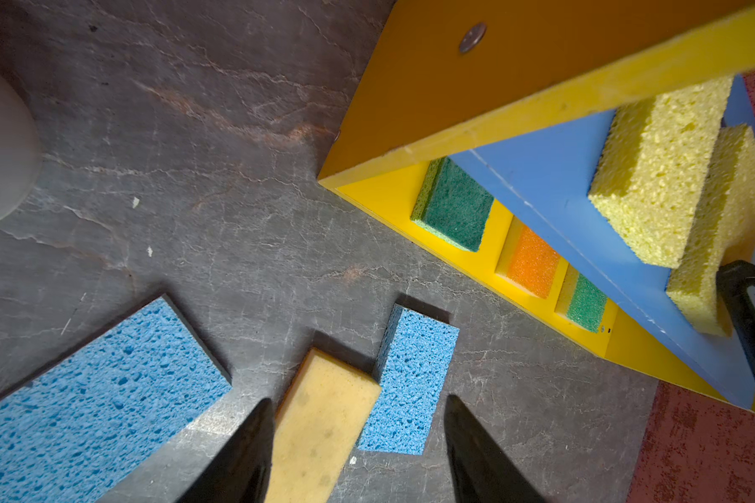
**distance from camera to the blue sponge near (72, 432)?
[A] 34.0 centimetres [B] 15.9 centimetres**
[B]

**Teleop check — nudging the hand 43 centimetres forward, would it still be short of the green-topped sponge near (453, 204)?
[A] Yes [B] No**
[B]

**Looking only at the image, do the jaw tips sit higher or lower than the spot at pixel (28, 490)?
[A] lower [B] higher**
[B]

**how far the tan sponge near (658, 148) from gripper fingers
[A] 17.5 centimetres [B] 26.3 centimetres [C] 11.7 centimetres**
[A]

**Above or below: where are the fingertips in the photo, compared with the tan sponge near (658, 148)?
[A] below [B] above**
[A]

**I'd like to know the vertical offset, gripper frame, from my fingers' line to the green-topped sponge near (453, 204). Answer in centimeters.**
1.1 centimetres up

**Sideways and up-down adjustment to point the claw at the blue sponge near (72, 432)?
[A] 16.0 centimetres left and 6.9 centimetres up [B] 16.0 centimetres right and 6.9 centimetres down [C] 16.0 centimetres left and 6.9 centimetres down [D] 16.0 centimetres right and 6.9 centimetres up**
[C]

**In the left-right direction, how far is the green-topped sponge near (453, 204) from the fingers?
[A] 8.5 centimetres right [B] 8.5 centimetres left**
[A]

